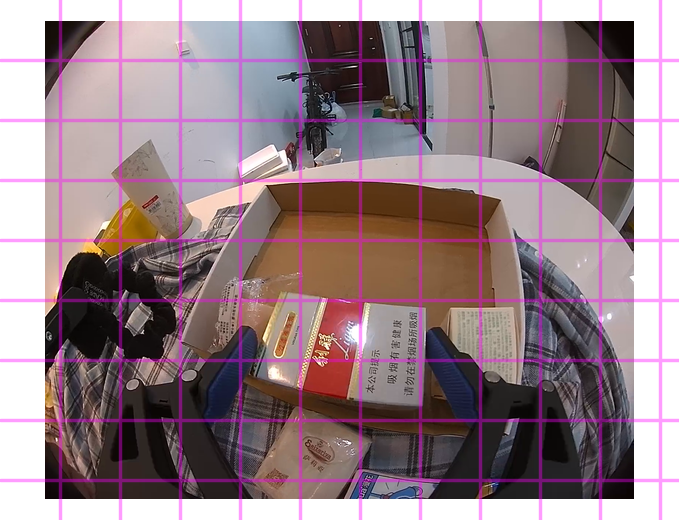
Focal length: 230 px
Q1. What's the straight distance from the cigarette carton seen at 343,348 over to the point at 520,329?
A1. 10.9 cm

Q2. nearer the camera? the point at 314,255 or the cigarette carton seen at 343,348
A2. the cigarette carton seen at 343,348

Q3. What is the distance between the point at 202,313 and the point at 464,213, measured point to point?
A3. 24.8 cm

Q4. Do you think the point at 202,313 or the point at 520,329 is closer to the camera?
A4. the point at 520,329

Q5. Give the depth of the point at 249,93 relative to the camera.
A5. 117.2 cm

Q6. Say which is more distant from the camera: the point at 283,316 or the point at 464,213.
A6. the point at 464,213

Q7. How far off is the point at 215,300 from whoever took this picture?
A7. 17.7 cm

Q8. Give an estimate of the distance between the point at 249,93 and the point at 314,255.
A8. 167.3 cm

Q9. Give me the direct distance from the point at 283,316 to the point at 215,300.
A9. 9.9 cm

